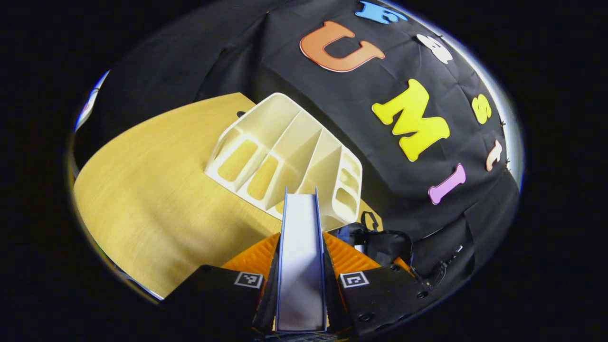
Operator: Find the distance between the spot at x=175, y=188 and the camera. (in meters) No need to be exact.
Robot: The camera is 0.21 m from the spot at x=175, y=188.
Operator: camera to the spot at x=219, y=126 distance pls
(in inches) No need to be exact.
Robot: About 14 in from the camera.
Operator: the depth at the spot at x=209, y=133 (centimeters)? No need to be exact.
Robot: Roughly 33 cm.
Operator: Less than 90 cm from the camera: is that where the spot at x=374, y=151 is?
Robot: yep
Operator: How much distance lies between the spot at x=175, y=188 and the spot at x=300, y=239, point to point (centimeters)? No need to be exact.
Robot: Close to 26 cm.
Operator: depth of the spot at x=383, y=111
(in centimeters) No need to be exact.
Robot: It's about 51 cm away.
